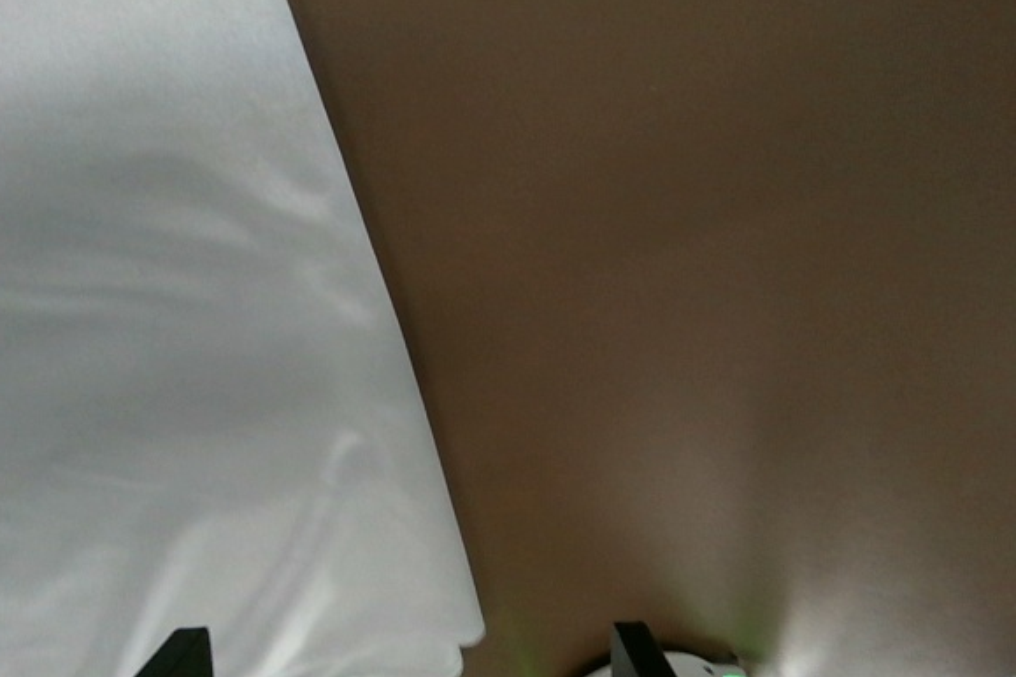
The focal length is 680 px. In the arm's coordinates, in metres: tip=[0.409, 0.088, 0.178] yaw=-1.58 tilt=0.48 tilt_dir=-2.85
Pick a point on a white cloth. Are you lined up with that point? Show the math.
White cloth: pixel (160, 425)
Going straight down, the gripper lands at: (370, 304)
Gap right in the image: about -0.108 m
Gap up in the image: about -0.056 m
Image right, in the arm's axes = (cos(yaw), sin(yaw)) = (cos(-1.58), sin(-1.58)) = (-0.009, -1.000)
Image up, in the arm's axes = (-sin(yaw), cos(yaw)) = (1.000, -0.009)
Move = gap right * image right + gap up * image up = -0.108 * (-0.009, -1.000) + (-0.056) * (1.000, -0.009) = (-0.055, 0.109) m
New position = tip + move = (0.409, 0.088) + (-0.055, 0.109) = (0.354, 0.197) m
Distance to move = sqrt((-0.055)^2 + 0.109^2) = 0.122 m
Lined up (within 0.02 m)? 0.122 >= 0.02, so no
